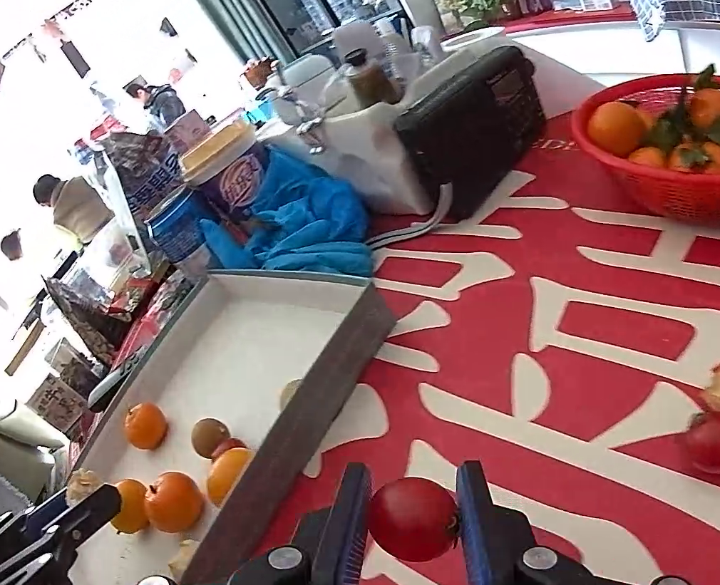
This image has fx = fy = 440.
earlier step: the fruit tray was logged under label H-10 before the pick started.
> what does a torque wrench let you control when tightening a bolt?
how much twisting force is applied
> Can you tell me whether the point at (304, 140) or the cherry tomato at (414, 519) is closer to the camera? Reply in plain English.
The cherry tomato at (414, 519) is in front.
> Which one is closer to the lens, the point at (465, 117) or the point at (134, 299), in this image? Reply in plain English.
The point at (465, 117), I think.
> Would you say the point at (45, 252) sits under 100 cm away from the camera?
No
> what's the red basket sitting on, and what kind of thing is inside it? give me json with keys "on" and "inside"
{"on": "red tablecloth with large white characters", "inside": "orange fruits with green leaves"}
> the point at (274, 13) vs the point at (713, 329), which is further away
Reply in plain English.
The farther one is the point at (274, 13).
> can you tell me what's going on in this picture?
a robot gripper holds a small red tomato-like fruit over a red table with big white characters, with a shallow box of fruit, a red basket of oranges and assorted clutter around it, and people in the background.
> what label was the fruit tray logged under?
the fruit tray was logged under label H-10.
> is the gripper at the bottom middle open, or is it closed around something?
it's closed around a small round red fruit that looks like a tomato.
